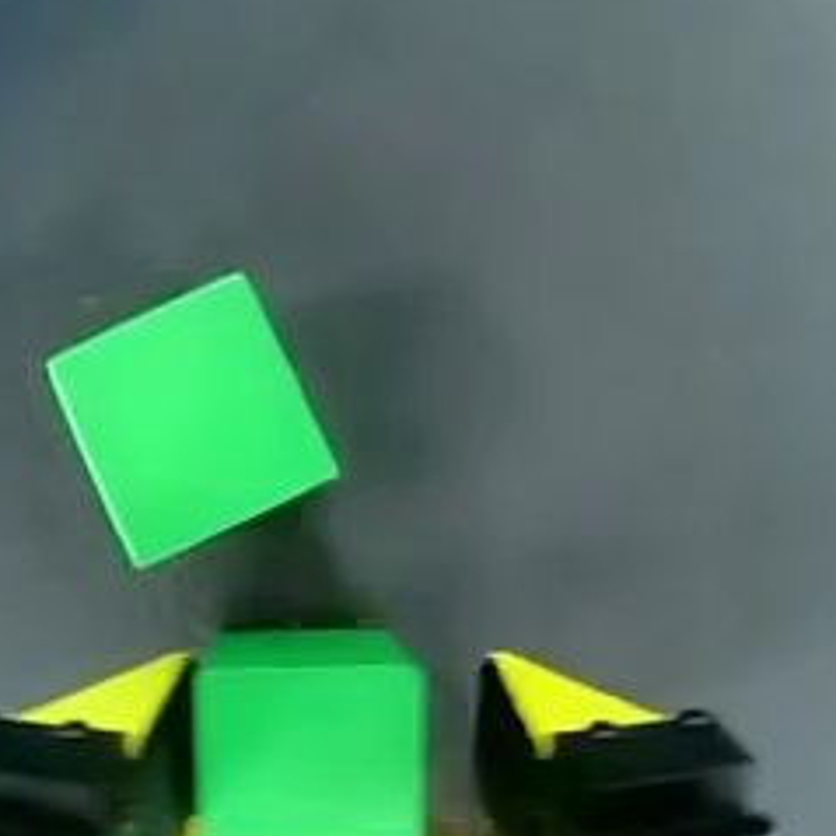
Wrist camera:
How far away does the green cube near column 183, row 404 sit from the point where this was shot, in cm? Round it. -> Depth: 9 cm.
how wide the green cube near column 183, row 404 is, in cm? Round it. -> It measures about 3 cm.
